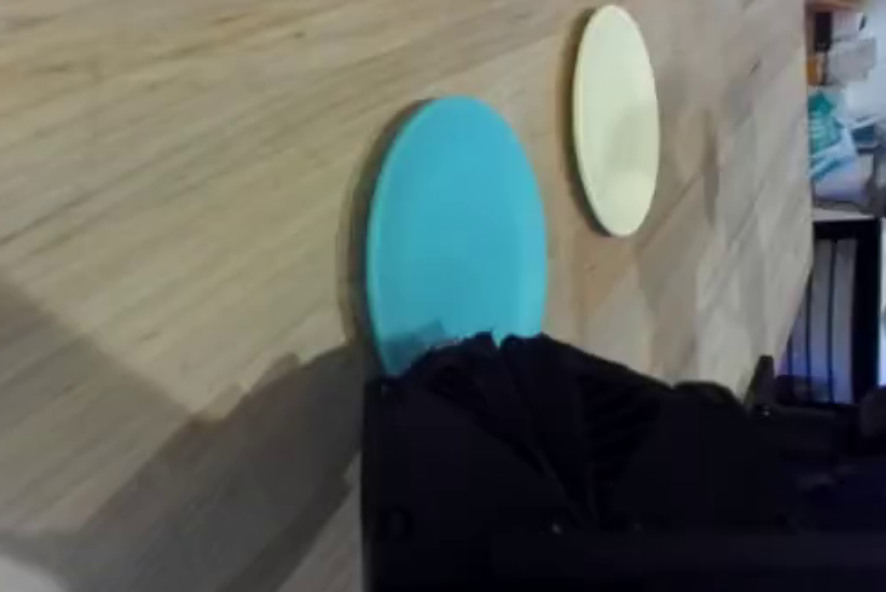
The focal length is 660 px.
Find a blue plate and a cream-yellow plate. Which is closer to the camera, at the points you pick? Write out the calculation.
Blue plate: pixel (454, 252), depth: about 22.6 cm
Cream-yellow plate: pixel (615, 93), depth: about 33.7 cm
Depths: 22.6 < 33.7
Answer: blue plate
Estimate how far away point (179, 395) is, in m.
0.150
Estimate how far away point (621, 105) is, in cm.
34.4
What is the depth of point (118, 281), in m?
0.138
